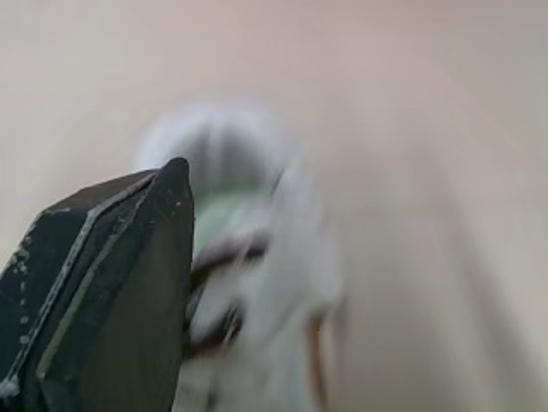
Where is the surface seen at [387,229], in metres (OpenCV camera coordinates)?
(0.042, 0.008, 0.250)

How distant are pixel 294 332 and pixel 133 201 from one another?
0.099m

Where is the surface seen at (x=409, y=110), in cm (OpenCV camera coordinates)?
(6.0, -4.3, 29.5)

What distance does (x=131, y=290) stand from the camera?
2.93 inches

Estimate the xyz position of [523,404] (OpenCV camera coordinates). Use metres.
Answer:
(0.073, 0.058, 0.200)

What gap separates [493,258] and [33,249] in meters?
0.194

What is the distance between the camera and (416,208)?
0.835 feet

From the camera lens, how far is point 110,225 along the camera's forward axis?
2.95 inches

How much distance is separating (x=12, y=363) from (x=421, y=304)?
0.184 metres

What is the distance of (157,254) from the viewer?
0.277 feet

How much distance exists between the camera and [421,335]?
0.724 ft

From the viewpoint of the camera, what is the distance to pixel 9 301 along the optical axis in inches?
2.57

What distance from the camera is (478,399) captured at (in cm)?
20.4

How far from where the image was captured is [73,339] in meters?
0.064

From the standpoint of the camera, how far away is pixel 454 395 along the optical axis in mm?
206

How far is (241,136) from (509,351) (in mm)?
107
